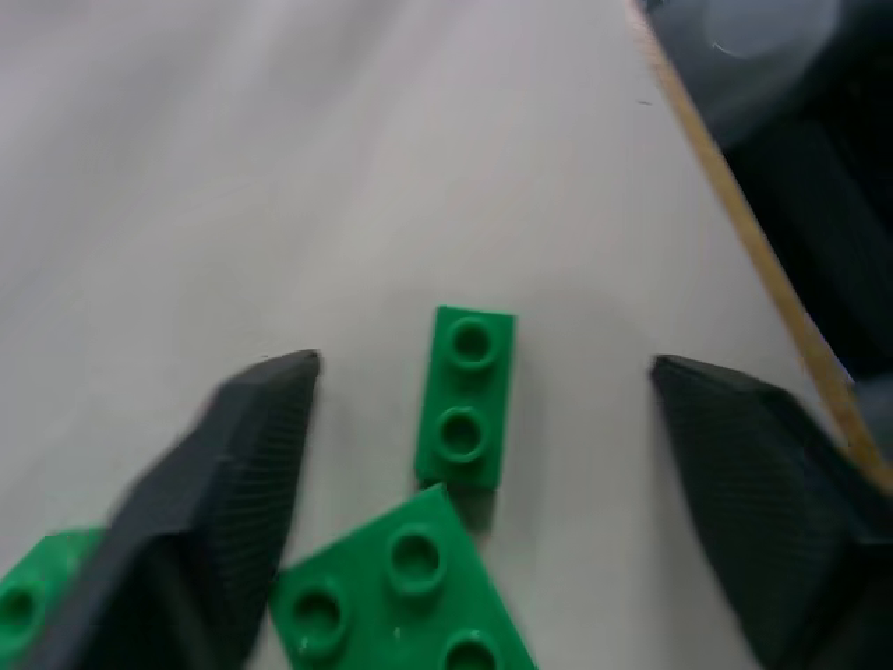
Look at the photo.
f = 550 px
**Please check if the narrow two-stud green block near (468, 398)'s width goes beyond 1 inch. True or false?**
false

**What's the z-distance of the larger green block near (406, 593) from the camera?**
3.1 inches

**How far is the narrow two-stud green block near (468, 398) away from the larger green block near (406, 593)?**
1.3 inches

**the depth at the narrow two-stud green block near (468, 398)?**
3.8 inches

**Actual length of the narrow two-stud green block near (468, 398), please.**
1.2 inches

